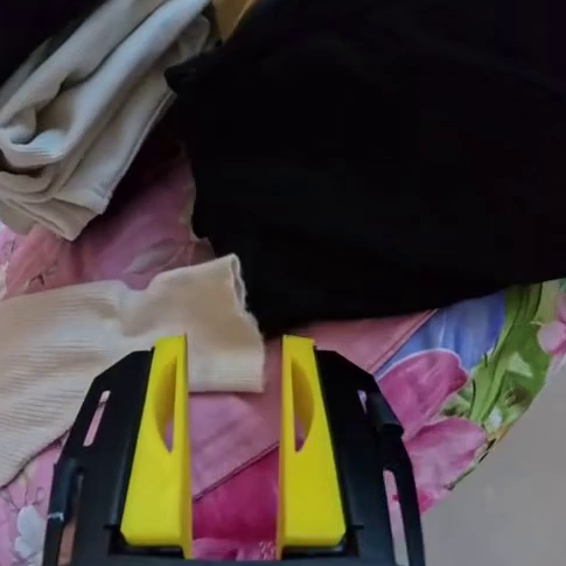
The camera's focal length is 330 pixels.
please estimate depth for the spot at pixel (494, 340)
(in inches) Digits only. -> 8.1
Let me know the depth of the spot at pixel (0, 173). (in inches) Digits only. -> 7.9
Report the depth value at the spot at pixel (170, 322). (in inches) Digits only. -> 9.6
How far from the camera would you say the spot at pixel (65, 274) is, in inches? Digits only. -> 14.0
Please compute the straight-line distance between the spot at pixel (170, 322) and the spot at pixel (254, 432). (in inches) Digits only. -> 4.2
